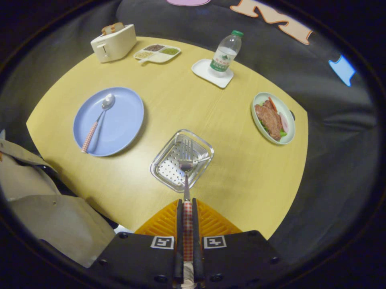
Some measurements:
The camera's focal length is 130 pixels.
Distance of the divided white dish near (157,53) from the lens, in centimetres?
38.1 cm.

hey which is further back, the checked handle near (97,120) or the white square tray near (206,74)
The white square tray.

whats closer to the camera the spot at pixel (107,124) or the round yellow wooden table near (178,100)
The spot at pixel (107,124).

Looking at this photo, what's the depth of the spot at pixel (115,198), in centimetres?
26.4 cm.

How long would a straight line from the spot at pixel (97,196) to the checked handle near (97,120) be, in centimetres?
23.6 cm.

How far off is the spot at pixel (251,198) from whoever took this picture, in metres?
0.319 m.

